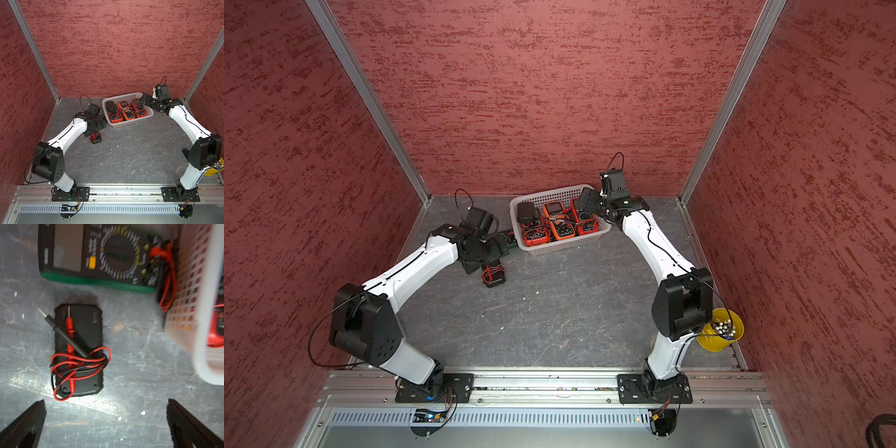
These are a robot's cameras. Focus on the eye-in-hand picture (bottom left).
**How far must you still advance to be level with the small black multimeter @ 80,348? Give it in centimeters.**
7.4

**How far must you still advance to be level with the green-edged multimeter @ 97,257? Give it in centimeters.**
12.9

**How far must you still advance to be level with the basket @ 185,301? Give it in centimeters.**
10.6

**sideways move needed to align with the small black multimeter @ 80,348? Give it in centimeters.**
3.1 left

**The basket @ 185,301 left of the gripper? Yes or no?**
No.

